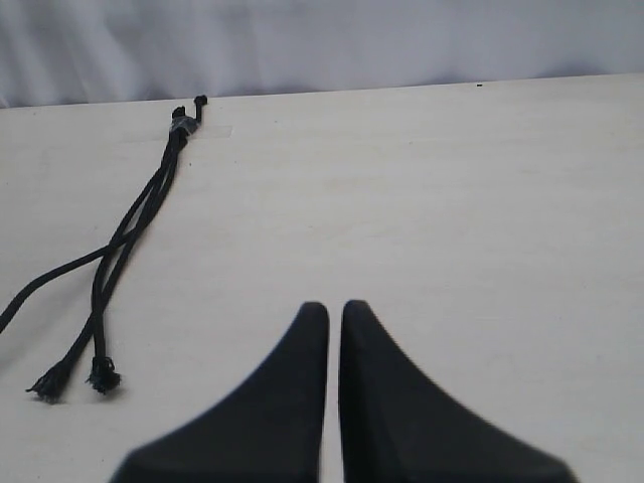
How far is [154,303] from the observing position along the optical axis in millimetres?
386

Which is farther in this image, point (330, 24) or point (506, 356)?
point (330, 24)

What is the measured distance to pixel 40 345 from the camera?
359 millimetres

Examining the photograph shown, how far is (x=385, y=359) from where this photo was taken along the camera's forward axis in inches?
3.44

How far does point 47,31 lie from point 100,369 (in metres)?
0.55

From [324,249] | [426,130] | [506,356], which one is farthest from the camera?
[426,130]

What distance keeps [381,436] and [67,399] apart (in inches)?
12.64

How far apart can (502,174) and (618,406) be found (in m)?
0.26

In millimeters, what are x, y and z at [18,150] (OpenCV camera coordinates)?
(-376, -88, 624)

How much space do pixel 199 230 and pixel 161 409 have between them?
0.18m

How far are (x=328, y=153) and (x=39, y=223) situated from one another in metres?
0.30

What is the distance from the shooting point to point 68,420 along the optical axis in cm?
30.9

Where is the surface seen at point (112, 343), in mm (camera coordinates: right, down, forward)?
(-148, 87, 356)

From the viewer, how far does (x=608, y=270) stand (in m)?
0.38

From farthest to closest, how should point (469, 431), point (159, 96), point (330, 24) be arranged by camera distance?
point (159, 96), point (330, 24), point (469, 431)

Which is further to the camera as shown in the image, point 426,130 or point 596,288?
point 426,130

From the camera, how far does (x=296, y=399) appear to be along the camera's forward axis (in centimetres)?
7.3

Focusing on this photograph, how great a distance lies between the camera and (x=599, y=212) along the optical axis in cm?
43.4

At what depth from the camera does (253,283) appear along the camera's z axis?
39.5 cm

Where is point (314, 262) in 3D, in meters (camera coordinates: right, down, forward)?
(-0.005, 0.034, 0.409)

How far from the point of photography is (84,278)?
41.6 centimetres

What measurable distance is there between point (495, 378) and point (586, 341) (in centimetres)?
7.0

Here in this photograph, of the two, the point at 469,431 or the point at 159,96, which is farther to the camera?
the point at 159,96
